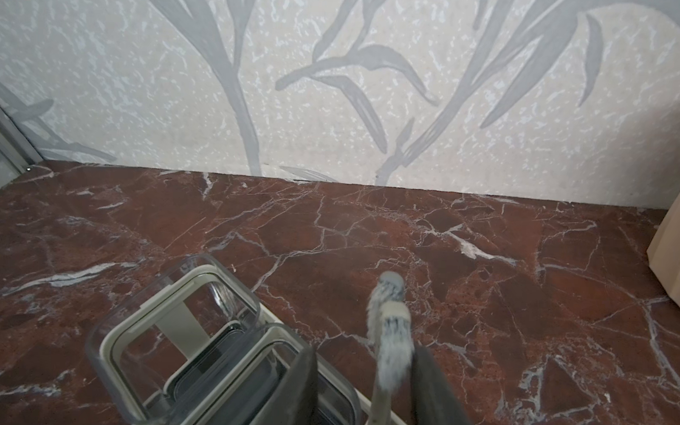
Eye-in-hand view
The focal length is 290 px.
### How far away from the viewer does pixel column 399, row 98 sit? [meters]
~0.363 m

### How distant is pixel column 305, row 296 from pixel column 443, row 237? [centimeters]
~18.2 cm

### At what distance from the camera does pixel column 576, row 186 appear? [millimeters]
~398 mm

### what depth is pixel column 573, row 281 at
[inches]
~11.9 in

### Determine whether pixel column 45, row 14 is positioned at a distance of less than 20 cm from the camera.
no

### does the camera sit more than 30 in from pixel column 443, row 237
no

